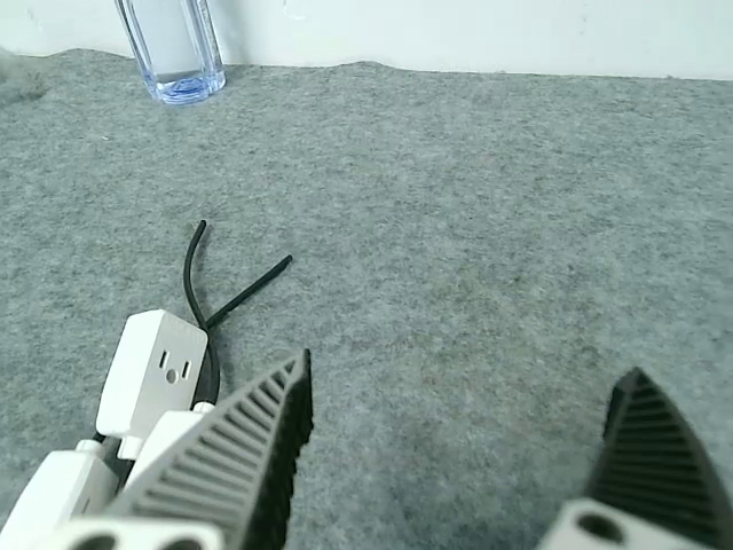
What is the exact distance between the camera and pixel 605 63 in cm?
39.9

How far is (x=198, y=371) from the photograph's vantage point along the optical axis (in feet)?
0.729

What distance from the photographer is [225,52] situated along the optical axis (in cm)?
44.1

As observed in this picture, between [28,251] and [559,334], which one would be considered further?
[28,251]

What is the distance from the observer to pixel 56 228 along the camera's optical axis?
0.309m

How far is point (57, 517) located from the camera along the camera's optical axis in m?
0.165

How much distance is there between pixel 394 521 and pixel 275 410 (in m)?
0.116

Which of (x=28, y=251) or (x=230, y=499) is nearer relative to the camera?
(x=230, y=499)

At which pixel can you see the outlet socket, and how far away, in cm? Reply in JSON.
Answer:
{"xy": [154, 368], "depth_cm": 20.3}

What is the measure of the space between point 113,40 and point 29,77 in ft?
0.252

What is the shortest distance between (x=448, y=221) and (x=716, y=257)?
0.142 metres

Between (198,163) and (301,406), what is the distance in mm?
280

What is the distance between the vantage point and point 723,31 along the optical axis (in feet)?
1.206

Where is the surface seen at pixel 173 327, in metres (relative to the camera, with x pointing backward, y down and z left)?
(-0.215, 0.021, 0.079)

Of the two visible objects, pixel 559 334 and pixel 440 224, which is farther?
pixel 440 224

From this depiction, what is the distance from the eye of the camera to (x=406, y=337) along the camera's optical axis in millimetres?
245

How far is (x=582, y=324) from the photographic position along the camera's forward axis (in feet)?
0.811

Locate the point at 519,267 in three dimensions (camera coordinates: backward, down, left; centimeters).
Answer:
(-27.4, -0.5, -8.2)
